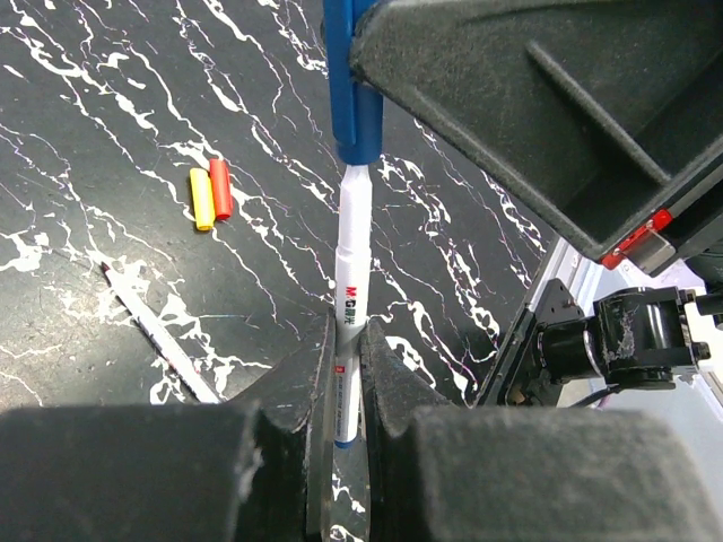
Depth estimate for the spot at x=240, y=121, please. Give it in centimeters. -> Somewhere near 34.6 cm.
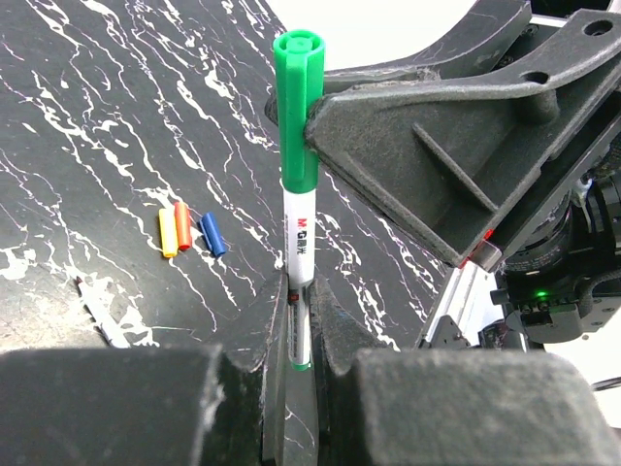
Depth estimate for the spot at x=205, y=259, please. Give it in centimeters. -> Somewhere near 34.7 cm.
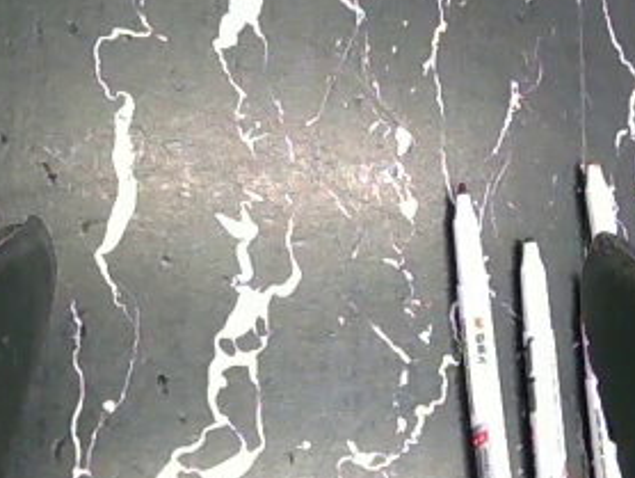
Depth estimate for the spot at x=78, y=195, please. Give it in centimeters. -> Somewhere near 26.5 cm.
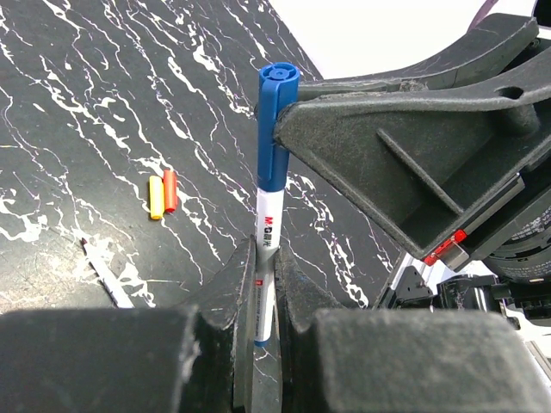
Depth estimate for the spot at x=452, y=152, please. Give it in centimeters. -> Somewhere near 12.8 cm.
